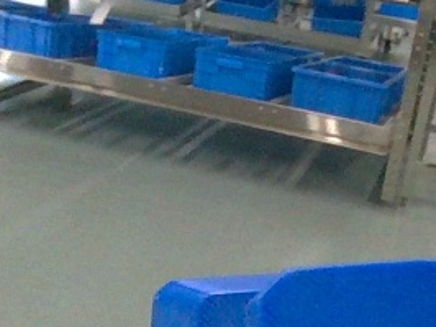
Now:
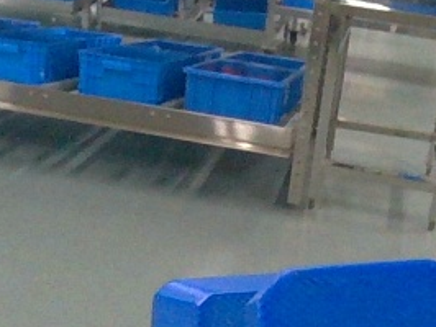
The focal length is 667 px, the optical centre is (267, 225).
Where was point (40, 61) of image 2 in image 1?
[159, 57]
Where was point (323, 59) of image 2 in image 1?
[423, 65]
